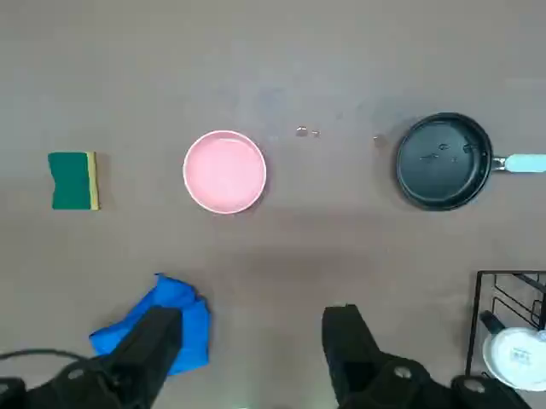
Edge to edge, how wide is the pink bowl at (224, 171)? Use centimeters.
About 13.7 centimeters.
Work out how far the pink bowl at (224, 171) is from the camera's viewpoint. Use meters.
About 0.568 meters.
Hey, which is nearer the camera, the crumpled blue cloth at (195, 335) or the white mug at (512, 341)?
The white mug.
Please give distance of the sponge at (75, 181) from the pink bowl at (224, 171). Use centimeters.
About 26.4 centimeters.
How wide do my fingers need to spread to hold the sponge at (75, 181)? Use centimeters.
About 7.5 centimeters.
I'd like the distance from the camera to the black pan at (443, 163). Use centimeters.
About 57.3 centimeters.
